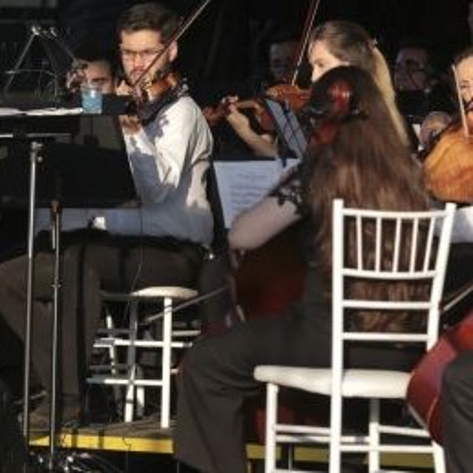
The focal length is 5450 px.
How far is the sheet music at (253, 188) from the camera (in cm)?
1735.9
